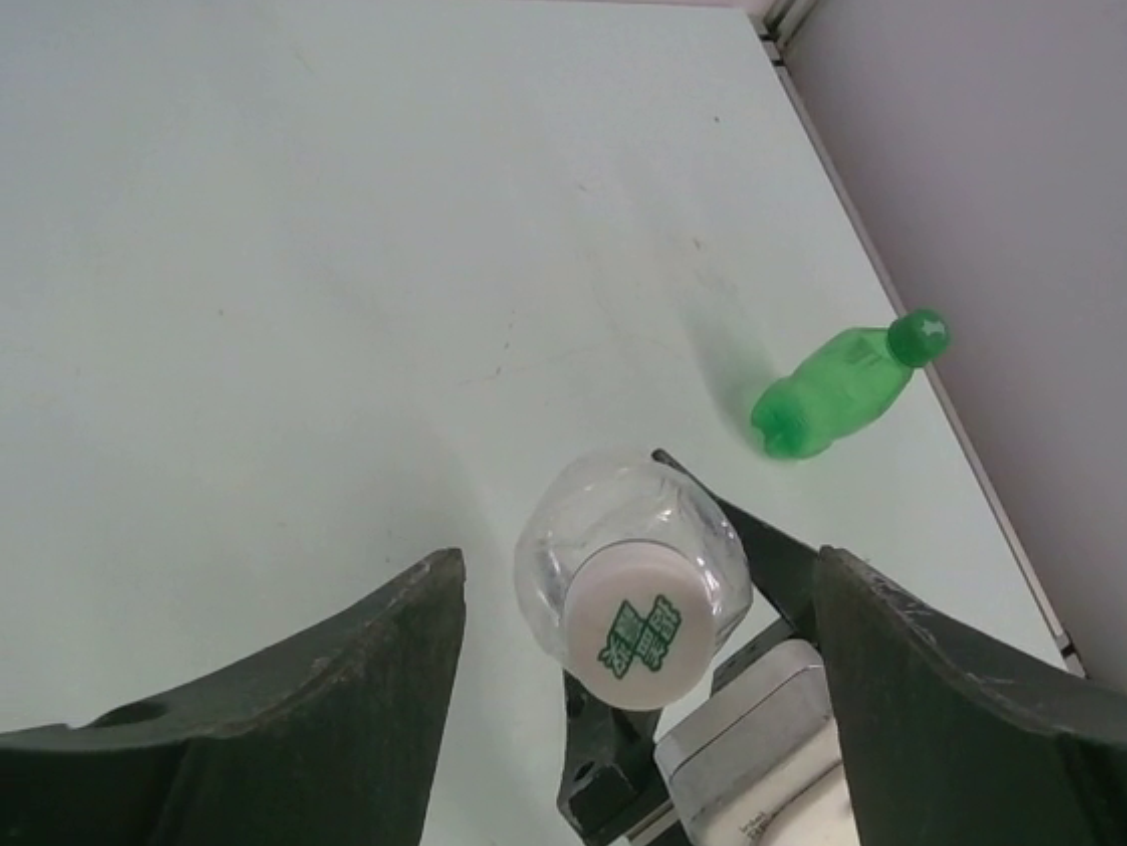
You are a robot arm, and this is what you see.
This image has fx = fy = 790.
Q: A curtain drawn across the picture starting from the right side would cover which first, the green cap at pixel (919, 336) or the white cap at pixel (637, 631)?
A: The green cap.
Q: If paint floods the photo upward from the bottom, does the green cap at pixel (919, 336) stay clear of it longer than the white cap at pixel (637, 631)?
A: Yes.
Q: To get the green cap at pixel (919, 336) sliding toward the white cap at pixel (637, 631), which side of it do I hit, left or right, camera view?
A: Right.
